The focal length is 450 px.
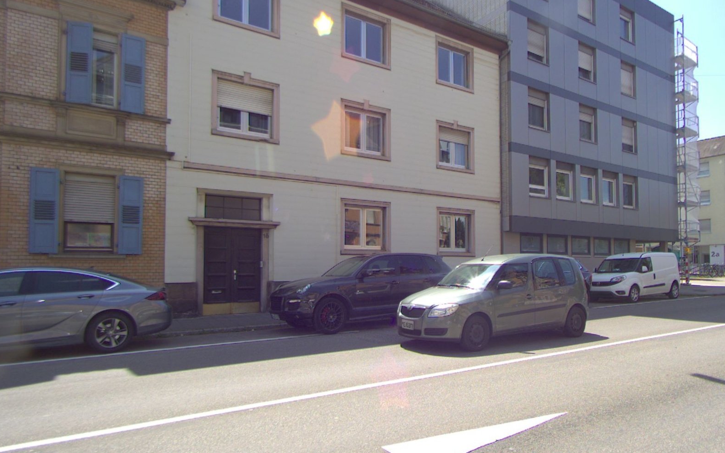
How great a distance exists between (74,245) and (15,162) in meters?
2.06

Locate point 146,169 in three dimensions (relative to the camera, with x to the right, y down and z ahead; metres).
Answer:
(-5.35, -1.35, 11.57)

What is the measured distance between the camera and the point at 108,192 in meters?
11.3

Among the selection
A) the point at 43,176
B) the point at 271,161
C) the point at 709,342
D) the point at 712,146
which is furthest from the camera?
the point at 712,146

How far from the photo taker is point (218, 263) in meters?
12.6

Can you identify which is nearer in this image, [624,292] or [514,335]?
[514,335]

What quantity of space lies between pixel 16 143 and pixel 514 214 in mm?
15574

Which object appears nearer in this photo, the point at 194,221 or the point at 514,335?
the point at 514,335

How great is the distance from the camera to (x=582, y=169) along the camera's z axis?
20690 mm

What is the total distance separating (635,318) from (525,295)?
4.60 m

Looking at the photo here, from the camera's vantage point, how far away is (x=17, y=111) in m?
10.3

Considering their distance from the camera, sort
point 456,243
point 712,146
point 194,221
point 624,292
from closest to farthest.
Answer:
point 194,221 < point 624,292 < point 456,243 < point 712,146

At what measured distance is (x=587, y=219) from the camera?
2043cm

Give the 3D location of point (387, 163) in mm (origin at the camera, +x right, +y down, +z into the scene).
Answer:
(872, -2021, 15309)

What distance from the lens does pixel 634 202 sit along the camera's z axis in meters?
22.6

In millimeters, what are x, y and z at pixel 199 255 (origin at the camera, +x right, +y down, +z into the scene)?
(-4327, 733, 12203)

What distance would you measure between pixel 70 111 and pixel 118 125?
0.98m

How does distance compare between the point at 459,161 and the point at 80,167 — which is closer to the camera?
the point at 80,167

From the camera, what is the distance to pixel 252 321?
10845mm

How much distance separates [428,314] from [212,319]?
572 centimetres

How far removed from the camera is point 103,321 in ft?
25.5

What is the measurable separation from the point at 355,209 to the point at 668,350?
12324 millimetres

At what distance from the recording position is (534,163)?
62.5ft
